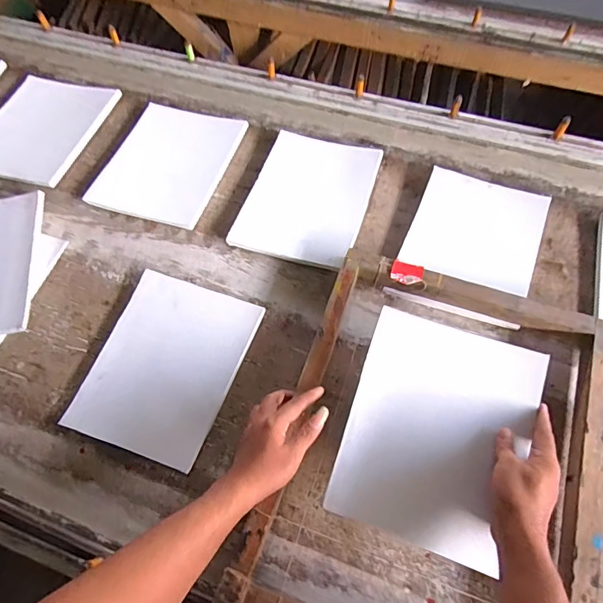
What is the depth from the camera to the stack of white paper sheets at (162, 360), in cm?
68.1
